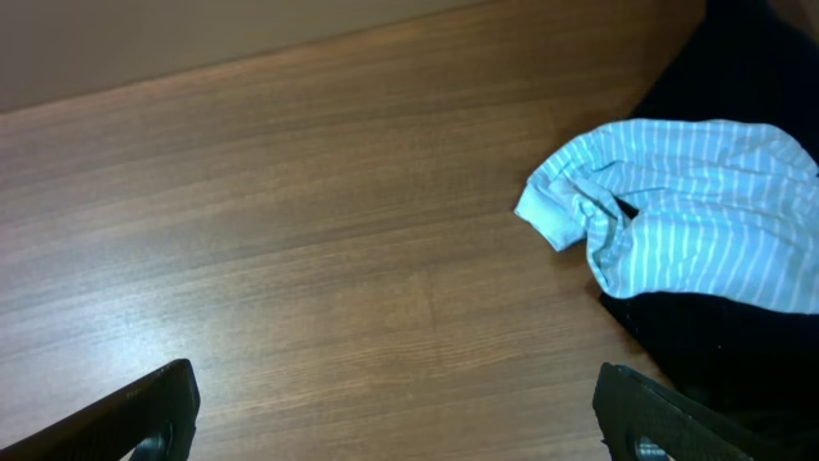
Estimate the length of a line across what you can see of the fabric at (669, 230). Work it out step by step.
True size ≈ 15.4 cm
Edge pixels: (664, 290), (679, 121)
Size in the image = √((679 - 664)² + (290 - 121)²) = 170 px
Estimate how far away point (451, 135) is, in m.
0.446
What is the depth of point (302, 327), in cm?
40.8
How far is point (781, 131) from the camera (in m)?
0.341
